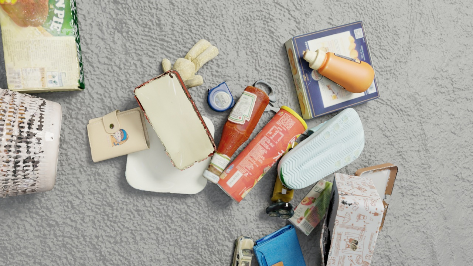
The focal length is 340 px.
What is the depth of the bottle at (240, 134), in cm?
67.8
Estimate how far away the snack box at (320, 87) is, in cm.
75.7
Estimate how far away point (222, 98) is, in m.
0.692
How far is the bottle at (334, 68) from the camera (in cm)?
70.2
